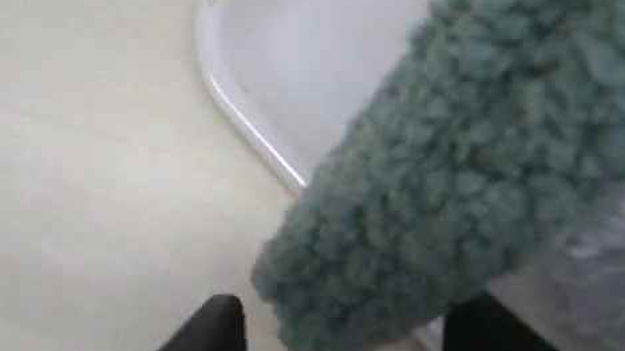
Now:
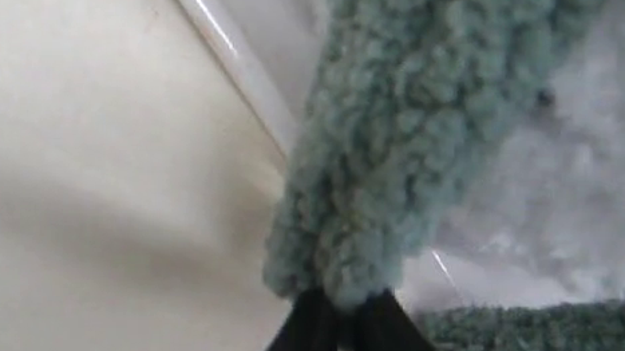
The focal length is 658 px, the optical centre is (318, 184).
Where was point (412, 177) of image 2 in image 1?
moved
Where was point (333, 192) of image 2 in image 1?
moved
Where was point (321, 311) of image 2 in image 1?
on the gripper
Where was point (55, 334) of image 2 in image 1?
out of view
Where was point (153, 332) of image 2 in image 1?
out of view
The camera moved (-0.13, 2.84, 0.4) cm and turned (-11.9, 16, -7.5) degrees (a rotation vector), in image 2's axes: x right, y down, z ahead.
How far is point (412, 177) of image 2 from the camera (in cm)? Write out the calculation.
In image 1: it moved, so can't triangulate
Depth ≈ 12.7 cm
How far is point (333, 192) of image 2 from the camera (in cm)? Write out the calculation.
In image 1: it moved, so can't triangulate
Depth ≈ 13.1 cm
